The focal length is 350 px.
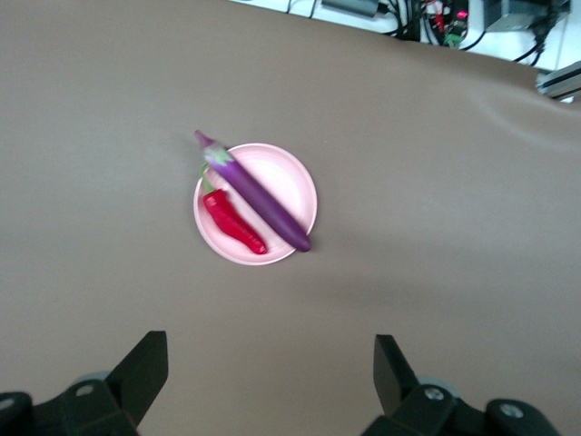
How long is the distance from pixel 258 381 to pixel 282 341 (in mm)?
82

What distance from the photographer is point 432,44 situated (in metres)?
0.613

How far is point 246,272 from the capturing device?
60.4cm

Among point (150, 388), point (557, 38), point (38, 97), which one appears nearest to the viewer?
point (150, 388)

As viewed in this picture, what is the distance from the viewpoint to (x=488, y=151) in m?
0.629

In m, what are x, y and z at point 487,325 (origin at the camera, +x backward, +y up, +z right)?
(-0.644, -0.191, 0.357)

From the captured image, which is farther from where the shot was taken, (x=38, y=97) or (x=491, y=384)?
(x=491, y=384)

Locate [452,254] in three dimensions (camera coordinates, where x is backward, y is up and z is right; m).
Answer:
(-0.633, -0.059, 0.287)

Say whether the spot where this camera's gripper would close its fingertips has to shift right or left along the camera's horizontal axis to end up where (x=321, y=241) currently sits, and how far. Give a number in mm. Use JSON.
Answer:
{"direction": "right", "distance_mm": 60}

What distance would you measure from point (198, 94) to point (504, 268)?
0.626m

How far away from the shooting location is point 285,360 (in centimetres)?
61.3

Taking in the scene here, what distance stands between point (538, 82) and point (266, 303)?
2.063 ft

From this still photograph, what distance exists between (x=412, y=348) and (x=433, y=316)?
0.225ft

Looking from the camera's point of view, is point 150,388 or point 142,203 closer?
point 150,388

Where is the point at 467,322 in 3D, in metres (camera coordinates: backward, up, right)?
(-0.641, -0.184, 0.320)

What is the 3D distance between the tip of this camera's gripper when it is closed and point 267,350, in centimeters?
47.5

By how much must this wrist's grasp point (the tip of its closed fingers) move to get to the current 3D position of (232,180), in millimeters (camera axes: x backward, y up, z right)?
(-380, 127, -83)

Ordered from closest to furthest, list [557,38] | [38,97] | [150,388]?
[150,388] → [38,97] → [557,38]

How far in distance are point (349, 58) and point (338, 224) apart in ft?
0.942

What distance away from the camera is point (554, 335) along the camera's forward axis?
655mm

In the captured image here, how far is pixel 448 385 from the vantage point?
638 mm

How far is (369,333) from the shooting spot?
62.5 cm

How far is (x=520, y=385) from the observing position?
2.144ft

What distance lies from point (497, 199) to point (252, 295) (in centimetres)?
47.3

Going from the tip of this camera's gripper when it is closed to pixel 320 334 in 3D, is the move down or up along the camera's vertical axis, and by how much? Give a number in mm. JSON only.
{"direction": "down", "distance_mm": 136}

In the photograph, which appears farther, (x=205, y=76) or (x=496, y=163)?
(x=496, y=163)

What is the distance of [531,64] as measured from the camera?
0.628 metres
